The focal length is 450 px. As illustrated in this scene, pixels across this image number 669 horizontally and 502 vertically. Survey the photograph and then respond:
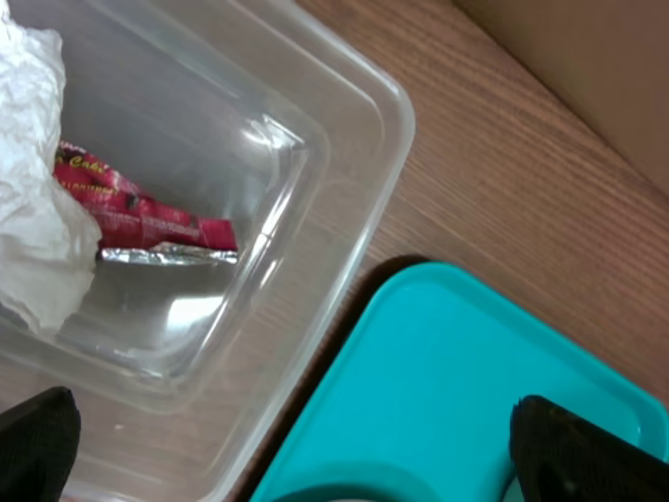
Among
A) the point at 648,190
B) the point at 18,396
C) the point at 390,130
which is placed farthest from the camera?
the point at 648,190

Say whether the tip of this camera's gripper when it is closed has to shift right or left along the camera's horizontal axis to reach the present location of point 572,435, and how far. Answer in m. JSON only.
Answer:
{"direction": "right", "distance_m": 0.049}

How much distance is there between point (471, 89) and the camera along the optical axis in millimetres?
305

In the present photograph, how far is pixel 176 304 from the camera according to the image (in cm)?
25.2

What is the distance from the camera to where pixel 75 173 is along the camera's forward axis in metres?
0.206

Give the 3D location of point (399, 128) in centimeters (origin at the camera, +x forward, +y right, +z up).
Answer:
(17.3, 2.4, 4.6)

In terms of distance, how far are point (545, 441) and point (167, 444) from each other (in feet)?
0.777

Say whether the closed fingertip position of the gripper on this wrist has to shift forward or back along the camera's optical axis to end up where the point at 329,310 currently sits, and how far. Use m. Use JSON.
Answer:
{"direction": "forward", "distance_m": 0.080}

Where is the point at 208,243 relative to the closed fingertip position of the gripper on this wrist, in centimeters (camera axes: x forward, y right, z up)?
(11.5, -5.1, 3.8)

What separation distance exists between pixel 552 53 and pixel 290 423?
285mm

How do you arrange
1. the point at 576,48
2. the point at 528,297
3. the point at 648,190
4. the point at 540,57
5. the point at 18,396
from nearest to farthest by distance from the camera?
the point at 18,396, the point at 576,48, the point at 540,57, the point at 528,297, the point at 648,190

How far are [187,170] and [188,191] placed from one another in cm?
1.2

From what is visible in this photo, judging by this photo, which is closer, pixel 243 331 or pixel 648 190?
pixel 243 331

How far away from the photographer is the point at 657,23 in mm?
239

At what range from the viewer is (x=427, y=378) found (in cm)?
31.7

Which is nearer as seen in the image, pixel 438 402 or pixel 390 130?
pixel 390 130

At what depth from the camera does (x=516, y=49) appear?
308 mm

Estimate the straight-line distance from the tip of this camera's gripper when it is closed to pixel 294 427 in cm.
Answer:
19.8

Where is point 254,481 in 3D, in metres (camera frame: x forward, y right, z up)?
(0.280, -0.051, -0.145)

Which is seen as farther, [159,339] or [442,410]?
[442,410]

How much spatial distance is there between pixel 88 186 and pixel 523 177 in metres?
0.277

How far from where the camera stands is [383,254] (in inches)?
11.67

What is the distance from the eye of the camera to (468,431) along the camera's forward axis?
335 mm

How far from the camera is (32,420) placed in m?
0.075

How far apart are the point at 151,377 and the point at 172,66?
174mm

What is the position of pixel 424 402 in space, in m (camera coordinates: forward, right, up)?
(0.318, 0.061, -0.105)

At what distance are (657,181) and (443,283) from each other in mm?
191
